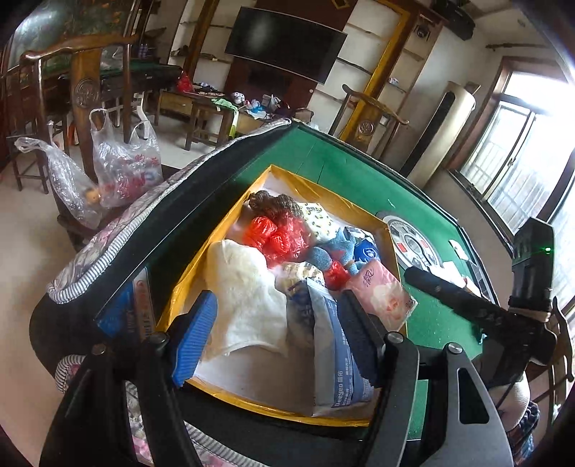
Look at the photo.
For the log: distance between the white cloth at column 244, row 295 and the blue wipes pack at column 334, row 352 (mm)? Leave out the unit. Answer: 84
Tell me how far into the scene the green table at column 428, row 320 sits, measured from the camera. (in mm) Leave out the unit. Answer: 282
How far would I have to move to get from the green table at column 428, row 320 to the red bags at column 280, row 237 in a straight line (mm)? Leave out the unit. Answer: 282
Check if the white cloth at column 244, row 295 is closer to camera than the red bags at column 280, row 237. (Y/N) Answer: Y
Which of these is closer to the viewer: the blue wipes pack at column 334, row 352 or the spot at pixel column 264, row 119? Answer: blue wipes pack at column 334, row 352
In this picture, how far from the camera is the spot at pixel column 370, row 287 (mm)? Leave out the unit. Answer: 215
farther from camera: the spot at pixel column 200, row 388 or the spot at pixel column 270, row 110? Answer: spot at pixel column 270, row 110
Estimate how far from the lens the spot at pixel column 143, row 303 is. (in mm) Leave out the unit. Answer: 167
